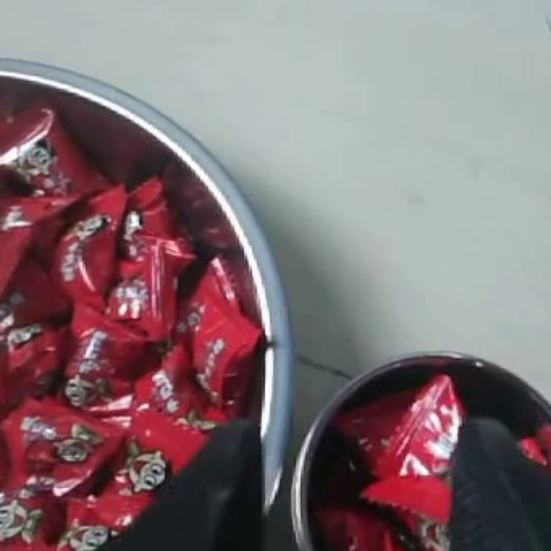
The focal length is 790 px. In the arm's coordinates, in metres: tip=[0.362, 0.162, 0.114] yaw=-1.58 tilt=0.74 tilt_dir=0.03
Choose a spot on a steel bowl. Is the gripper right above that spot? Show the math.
Steel bowl: pixel (131, 139)
Where the gripper would land: (365, 513)
Gap right in the picture ~ -0.081 m
Gap up in the picture ~ 0.125 m
Picture right, in the arm's axes = (cos(yaw), sin(yaw)) = (cos(-1.58), sin(-1.58)) = (-0.009, -1.000)
Picture up, in the arm's axes = (-sin(yaw), cos(yaw)) = (1.000, -0.009)
Move = gap right * picture right + gap up * picture up = -0.081 * (-0.009, -1.000) + 0.125 * (1.000, -0.009) = (0.126, 0.080) m
Target = tip + move = (0.362, 0.162) + (0.126, 0.080) = (0.488, 0.242) m
Distance to move = sqrt(0.126**2 + 0.080**2) = 0.149 m
Lined up (within 0.02 m)? 0.149 >= 0.02, so no
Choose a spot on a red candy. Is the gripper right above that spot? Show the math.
Red candy: pixel (60, 446)
Where the gripper would land: (365, 513)
Gap right in the picture ~ -0.090 m
Gap up in the picture ~ 0.022 m
Picture right, in the arm's axes = (cos(yaw), sin(yaw)) = (cos(-1.58), sin(-1.58)) = (-0.009, -1.000)
Picture up, in the arm's axes = (-sin(yaw), cos(yaw)) = (1.000, -0.009)
Move = gap right * picture right + gap up * picture up = -0.090 * (-0.009, -1.000) + 0.022 * (1.000, -0.009) = (0.023, 0.090) m
Target = tip + move = (0.362, 0.162) + (0.023, 0.090) = (0.385, 0.252) m
Distance to move = sqrt(0.023**2 + 0.090**2) = 0.093 m
Lined up (within 0.02 m)? 0.093 >= 0.02, so no
